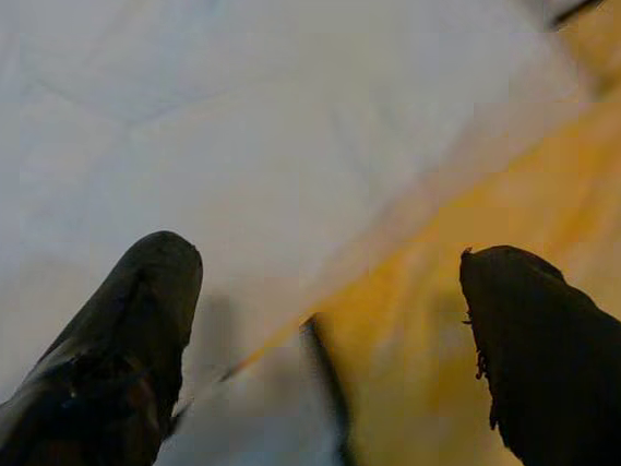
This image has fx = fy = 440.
Prompt: Give me the range from the camera to the point at (394, 55). Roughly is fine.
Response: 20 centimetres

Prompt: What's the depth of the point at (159, 249) in this frame? Roughly is fine.
Response: 9 centimetres

Prompt: Give me the depth of the point at (477, 202). Roughly is fine.
Response: 18 centimetres

